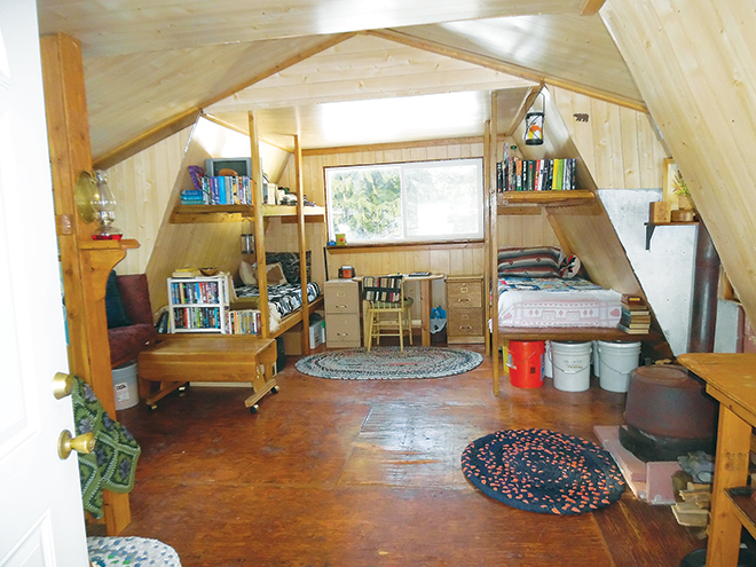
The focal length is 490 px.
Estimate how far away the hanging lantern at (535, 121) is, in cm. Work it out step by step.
Endpoints: (541, 89), (539, 145)
Real span ~ 38.8 cm
Span in the image = sqrt((541 - 539)**2 + (145 - 89)**2) = 56 px
Depth = focal length * real span / span in the image = 490 * 38.8 / 56 = 339.5 cm
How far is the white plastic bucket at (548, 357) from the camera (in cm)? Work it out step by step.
Endpoints: (546, 340), (548, 378)
Real span ~ 31.5 cm
Span in the image = sqrt((548 - 546)**2 + (378 - 340)**2) = 38 px
Depth = focal length * real span / span in the image = 490 * 31.5 / 38 = 406.2 cm
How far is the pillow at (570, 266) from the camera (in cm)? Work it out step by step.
Endpoints: (571, 254), (571, 278)
Real span ~ 25.0 cm
Span in the image = 278 - 254 = 24 px
Depth = focal length * real span / span in the image = 490 * 25.0 / 24 = 510.4 cm
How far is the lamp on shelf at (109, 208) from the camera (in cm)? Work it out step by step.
Endpoints: (105, 171), (104, 239)
Real span ~ 29.3 cm
Span in the image = sqrt((105 - 104)**2 + (239 - 171)**2) = 68 px
Depth = focal length * real span / span in the image = 490 * 29.3 / 68 = 211.1 cm
